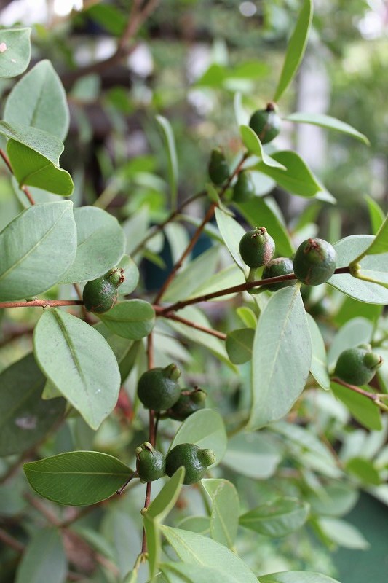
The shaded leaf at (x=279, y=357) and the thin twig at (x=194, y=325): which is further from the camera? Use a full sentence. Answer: When the shaded leaf at (x=279, y=357) and the thin twig at (x=194, y=325) are compared by camera distance, the farther is the thin twig.
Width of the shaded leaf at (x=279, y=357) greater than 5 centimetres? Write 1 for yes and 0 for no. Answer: 0
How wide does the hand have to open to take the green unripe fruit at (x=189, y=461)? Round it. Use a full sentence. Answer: For the green unripe fruit at (x=189, y=461), the width is 2 centimetres.
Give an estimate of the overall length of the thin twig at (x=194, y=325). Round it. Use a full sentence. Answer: A ruler laid along the thin twig at (x=194, y=325) would read about 4 centimetres.
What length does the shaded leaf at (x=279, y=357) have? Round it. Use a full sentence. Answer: Lengthwise, the shaded leaf at (x=279, y=357) comes in at around 6 centimetres.
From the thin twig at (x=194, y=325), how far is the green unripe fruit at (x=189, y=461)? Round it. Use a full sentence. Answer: The estimated distance from the green unripe fruit at (x=189, y=461) to the thin twig at (x=194, y=325) is 9 centimetres.
